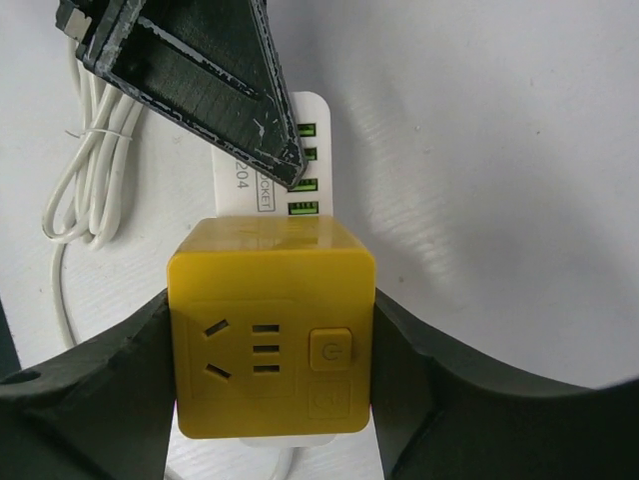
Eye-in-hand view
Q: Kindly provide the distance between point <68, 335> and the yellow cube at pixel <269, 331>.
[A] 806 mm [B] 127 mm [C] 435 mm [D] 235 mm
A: [D] 235 mm
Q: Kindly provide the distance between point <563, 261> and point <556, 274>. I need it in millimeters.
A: 6 mm
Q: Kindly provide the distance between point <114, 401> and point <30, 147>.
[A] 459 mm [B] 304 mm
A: [B] 304 mm
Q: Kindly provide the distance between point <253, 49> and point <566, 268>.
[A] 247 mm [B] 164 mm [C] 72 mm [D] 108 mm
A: [B] 164 mm
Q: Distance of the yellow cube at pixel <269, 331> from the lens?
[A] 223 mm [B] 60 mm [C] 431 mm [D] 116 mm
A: [D] 116 mm
